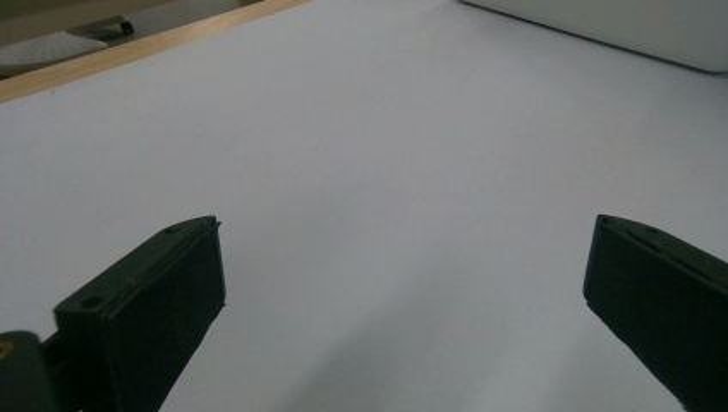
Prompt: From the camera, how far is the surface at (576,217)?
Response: It's 19.6cm away.

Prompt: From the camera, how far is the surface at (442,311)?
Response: It's 16.0cm away.

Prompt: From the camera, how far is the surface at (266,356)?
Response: It's 14.7cm away.

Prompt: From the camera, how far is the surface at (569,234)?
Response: It's 18.8cm away.

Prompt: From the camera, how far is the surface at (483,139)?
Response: It's 24.1cm away.

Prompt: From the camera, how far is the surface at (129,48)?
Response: It's 37.8cm away.

